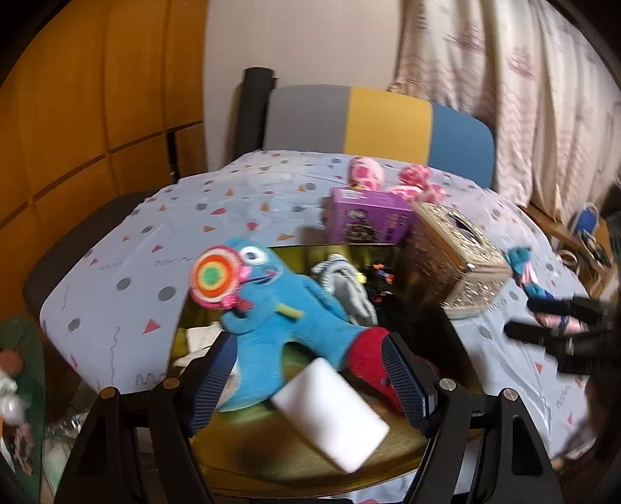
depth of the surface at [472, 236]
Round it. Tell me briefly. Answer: In this image, the depth of the surface at [472, 236] is roughly 27 cm.
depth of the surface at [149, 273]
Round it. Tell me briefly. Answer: In this image, the depth of the surface at [149, 273] is roughly 33 cm.
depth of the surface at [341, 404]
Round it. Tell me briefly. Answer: In this image, the depth of the surface at [341, 404] is roughly 17 cm.
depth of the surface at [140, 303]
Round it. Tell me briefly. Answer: In this image, the depth of the surface at [140, 303] is roughly 28 cm.
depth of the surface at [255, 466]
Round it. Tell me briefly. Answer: In this image, the depth of the surface at [255, 466] is roughly 15 cm.
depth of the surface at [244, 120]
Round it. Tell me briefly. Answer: In this image, the depth of the surface at [244, 120] is roughly 98 cm.
